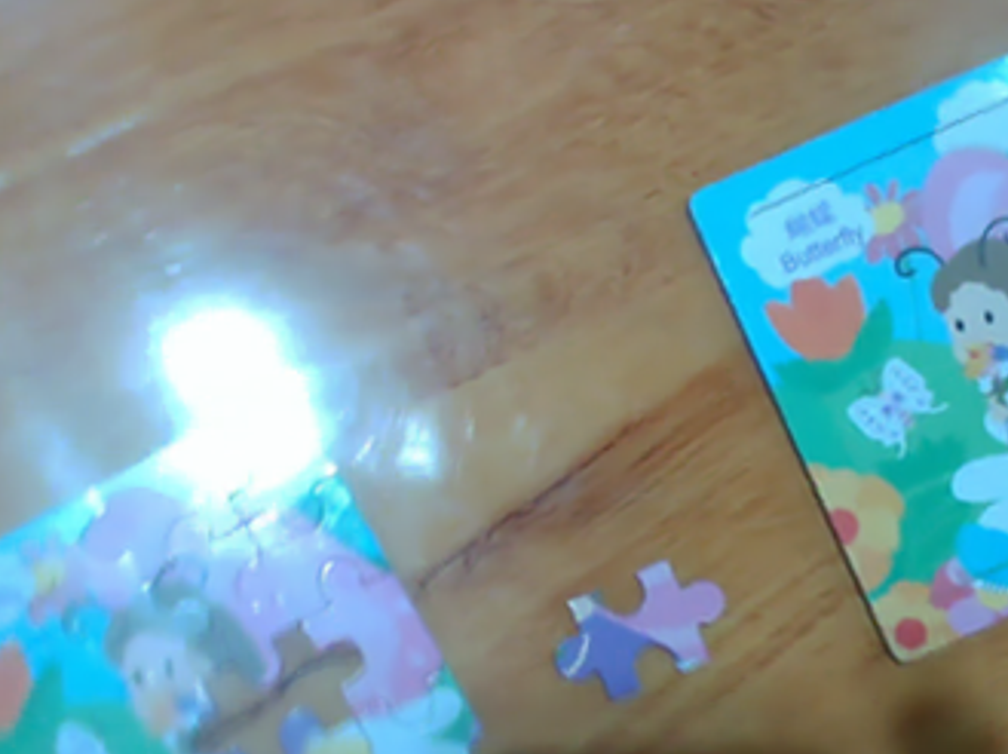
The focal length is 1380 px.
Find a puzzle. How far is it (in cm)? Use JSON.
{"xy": [611, 642], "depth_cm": 39.2}
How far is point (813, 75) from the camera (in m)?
0.41
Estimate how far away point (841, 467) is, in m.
0.40
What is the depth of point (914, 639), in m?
0.40
